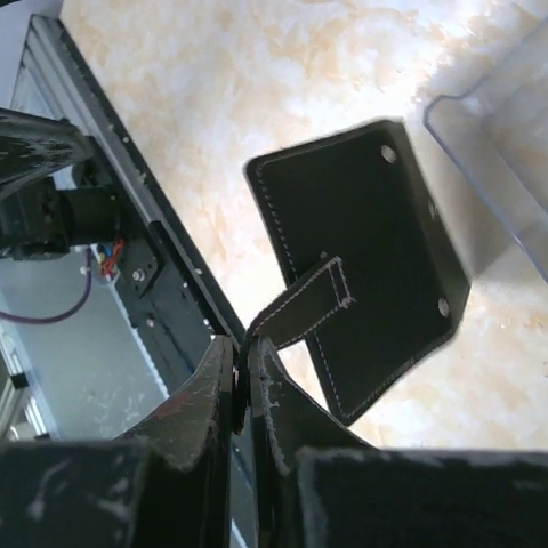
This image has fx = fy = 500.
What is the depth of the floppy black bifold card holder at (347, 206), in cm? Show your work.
Actual span ≈ 9.9 cm
Opposite edges: (311, 143), (407, 370)
Apparent span = √((407 - 311)² + (370 - 143)²) = 246 px
Depth = focal length × actual span / apparent span = 500 × 9.9 / 246 = 20.1 cm
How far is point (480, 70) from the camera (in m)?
0.27
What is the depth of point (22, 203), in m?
0.46
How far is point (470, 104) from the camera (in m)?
0.28
